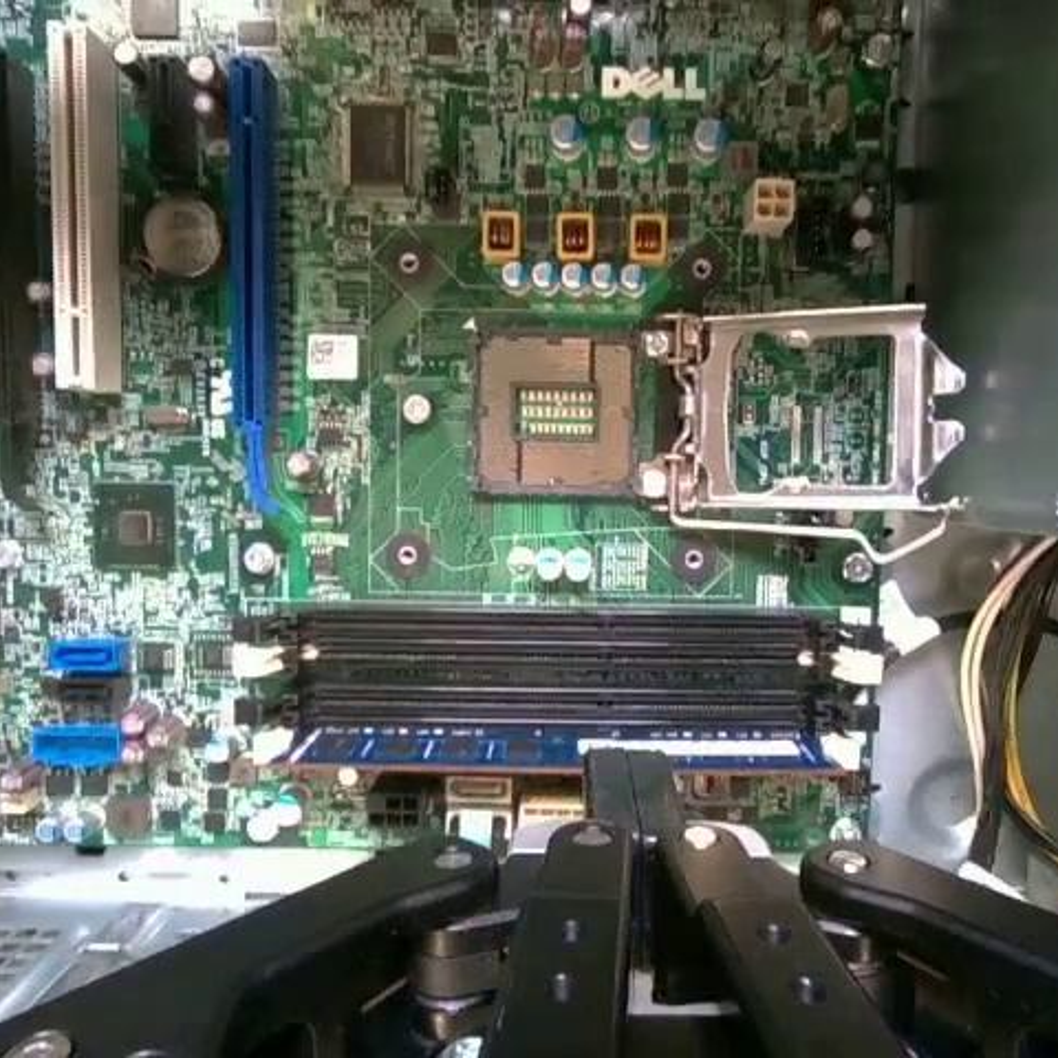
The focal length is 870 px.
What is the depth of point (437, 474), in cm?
22.7
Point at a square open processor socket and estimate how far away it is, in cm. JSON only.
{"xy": [558, 413], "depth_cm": 22.6}
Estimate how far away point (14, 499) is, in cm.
22.2
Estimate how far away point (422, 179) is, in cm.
22.1
